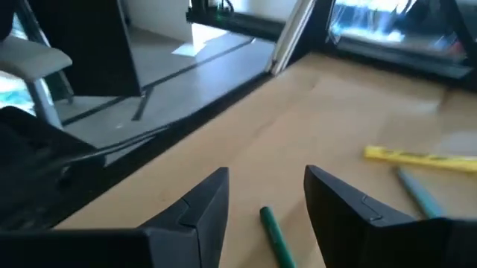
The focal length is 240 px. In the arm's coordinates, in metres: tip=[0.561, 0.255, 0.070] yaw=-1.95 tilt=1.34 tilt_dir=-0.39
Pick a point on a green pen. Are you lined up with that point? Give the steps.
Green pen: pixel (277, 237)
Spot straight below the gripper: (255, 244)
Offset right in the image ≈ 0.013 m
Offset up in the image ≈ 0.004 m
Image right, in the arm's axes = (cos(yaw), sin(yaw)) = (cos(-1.95), sin(-1.95)) = (-0.370, -0.929)
Image up, in the arm's axes = (-sin(yaw), cos(yaw)) = (0.929, -0.370)
Move = offset right * image right + offset up * image up = 0.013 * (-0.370, -0.929) + 0.004 * (0.929, -0.370) = (-0.001, -0.014) m
Goal = tip + move = (0.561, 0.255) + (-0.001, -0.014) = (0.560, 0.241) m
Distance to move = sqrt((-0.001)^2 + (-0.014)^2) = 0.014 m
Lined up (within 0.02 m)? 0.014 < 0.02, so yes
